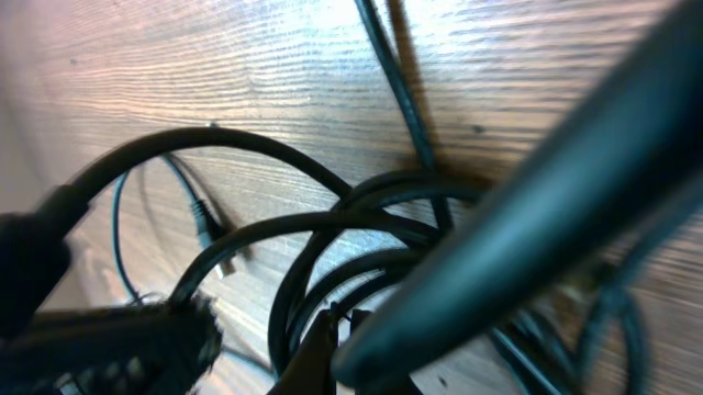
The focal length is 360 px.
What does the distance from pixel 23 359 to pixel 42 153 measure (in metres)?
0.571

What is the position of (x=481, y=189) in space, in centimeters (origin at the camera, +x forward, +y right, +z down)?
(11.1, 4.2, -0.2)

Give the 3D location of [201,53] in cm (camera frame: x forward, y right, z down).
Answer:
(18.6, -7.7, -7.5)

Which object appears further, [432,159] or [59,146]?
[59,146]

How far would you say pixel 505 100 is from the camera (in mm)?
101

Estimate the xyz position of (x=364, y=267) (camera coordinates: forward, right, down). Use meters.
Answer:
(0.122, 0.006, 0.024)

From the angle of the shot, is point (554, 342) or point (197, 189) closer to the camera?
point (554, 342)

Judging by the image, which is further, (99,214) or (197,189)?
(99,214)

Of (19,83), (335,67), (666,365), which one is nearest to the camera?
(666,365)

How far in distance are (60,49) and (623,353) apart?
0.440 metres

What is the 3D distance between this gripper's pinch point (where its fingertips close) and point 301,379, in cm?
3.6

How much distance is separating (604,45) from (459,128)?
41 millimetres

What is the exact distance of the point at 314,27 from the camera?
0.444ft

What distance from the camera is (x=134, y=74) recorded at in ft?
0.792

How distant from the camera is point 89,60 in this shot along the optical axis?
0.284m

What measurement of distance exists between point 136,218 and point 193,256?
10.2 cm

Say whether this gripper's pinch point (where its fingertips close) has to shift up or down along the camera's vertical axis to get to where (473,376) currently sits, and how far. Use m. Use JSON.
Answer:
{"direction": "down", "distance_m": 0.038}

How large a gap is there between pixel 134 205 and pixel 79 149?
12.2cm

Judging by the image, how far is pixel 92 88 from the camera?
11.81 inches

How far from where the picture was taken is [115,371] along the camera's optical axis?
92 millimetres

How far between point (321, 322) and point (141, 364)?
53 mm

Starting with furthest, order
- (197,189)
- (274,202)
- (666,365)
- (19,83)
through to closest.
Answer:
(19,83), (197,189), (274,202), (666,365)

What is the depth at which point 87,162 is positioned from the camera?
38.1cm

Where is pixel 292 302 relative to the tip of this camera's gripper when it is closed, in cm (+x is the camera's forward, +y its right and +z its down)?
(2.5, -1.8, 0.1)

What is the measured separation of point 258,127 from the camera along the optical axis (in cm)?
17.6

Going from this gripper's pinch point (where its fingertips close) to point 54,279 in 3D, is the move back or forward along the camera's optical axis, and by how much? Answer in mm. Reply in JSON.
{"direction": "back", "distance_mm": 26}

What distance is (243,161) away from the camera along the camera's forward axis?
194 millimetres
